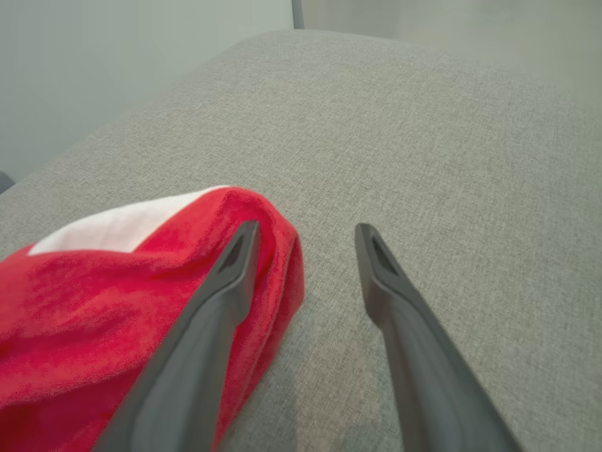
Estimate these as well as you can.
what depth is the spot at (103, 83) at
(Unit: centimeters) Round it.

54

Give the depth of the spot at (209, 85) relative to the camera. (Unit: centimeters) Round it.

31

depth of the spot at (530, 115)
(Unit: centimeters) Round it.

25

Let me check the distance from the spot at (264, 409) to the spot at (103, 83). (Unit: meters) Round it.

0.64

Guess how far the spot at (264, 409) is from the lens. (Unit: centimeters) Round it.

13

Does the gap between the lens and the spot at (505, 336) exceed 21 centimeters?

No.

